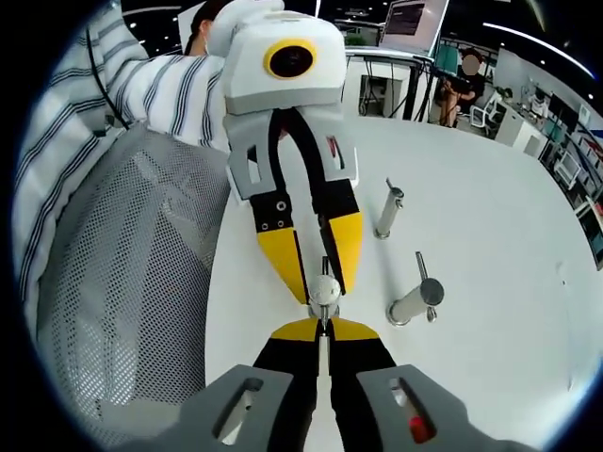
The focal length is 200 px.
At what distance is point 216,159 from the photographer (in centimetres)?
26.9

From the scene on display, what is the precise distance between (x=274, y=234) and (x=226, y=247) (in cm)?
12.7

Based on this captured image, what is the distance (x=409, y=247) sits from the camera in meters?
0.201

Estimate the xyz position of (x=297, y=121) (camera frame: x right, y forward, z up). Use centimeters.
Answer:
(-1.2, 12.5, 7.6)

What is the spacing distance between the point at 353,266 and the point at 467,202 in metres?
0.255

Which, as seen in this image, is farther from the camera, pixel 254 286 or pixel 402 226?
pixel 402 226

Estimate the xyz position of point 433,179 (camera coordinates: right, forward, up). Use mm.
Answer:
(189, 269, 81)

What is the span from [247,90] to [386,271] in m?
0.189

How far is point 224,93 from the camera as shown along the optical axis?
0.088 meters

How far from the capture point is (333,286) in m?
0.113

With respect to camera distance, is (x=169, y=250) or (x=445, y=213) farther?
(x=445, y=213)

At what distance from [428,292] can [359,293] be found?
0.248ft

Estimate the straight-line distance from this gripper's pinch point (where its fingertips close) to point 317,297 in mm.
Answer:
28

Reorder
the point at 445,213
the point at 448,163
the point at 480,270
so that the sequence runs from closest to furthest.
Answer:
1. the point at 480,270
2. the point at 445,213
3. the point at 448,163

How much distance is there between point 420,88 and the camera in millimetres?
1273

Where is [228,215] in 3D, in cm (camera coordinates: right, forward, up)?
(-10.8, 23.5, 1.9)

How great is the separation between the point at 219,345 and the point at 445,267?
243mm

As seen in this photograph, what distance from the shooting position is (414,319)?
0.512 feet

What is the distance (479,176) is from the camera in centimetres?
28.4

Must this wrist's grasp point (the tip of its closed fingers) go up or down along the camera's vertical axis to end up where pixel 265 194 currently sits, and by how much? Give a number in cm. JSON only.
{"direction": "up", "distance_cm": 8.2}

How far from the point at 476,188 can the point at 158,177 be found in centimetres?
48.5

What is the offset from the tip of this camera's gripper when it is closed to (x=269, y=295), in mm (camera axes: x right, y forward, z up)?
(-45, 50, 2)

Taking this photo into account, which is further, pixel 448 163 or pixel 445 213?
pixel 448 163

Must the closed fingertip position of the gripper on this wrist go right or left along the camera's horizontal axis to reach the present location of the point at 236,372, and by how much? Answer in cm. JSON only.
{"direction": "left", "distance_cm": 3.2}

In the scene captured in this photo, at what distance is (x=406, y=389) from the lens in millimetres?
44

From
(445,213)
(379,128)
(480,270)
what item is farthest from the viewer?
(379,128)

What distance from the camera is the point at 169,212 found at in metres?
0.194
